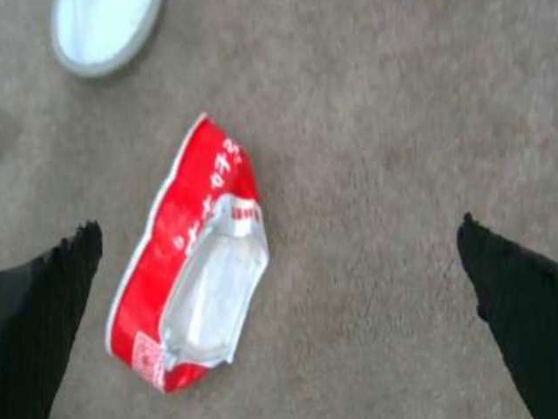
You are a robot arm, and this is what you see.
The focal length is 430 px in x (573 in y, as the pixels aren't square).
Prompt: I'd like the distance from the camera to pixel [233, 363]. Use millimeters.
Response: Roughly 357 mm.

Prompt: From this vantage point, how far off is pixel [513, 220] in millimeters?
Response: Roughly 347 mm.

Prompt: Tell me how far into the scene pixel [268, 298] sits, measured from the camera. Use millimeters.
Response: Roughly 362 mm.

